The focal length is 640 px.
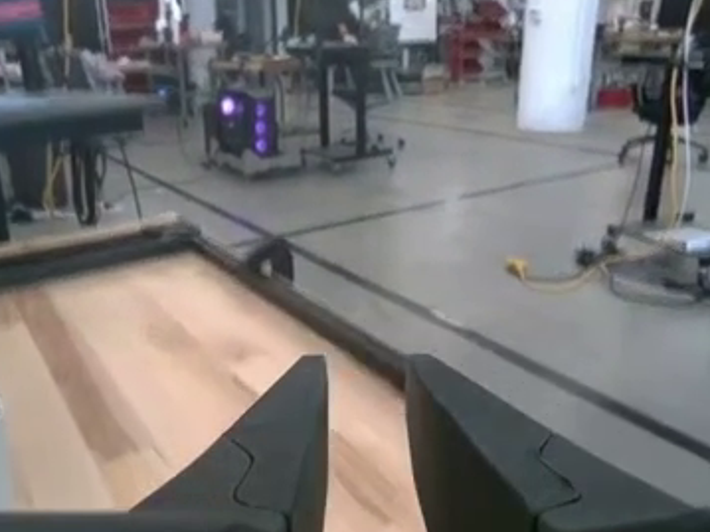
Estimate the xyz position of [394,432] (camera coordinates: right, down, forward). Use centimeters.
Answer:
(2.7, 11.8, 45.8)

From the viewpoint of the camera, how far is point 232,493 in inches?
2.41

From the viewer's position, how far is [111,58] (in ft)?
16.709

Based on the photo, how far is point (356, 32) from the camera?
193.26 inches

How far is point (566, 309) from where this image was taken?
2.775 m

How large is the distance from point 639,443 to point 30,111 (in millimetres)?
1803

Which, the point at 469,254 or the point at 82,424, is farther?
the point at 469,254

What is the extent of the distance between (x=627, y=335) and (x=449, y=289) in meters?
0.760

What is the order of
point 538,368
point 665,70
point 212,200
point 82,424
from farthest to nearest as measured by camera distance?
1. point 212,200
2. point 665,70
3. point 538,368
4. point 82,424

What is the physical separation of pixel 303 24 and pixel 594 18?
237.9cm

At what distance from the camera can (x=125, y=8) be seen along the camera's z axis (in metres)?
5.043

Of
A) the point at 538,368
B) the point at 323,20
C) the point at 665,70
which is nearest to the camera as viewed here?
the point at 538,368

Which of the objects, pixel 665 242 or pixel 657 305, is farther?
pixel 665 242

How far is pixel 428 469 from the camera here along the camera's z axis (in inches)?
3.86

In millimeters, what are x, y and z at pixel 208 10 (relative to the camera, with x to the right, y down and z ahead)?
(-1230, -2130, 5258)

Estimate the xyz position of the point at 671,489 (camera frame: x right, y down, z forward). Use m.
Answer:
(0.818, 0.582, 1.723)

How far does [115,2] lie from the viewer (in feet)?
16.453

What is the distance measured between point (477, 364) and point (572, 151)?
3580mm

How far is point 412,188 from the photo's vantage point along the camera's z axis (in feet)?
14.871

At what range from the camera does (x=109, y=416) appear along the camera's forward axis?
1.533ft

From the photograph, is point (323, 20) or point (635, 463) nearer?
point (635, 463)

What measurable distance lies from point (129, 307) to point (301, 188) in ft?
12.969

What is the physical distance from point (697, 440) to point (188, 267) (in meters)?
1.741
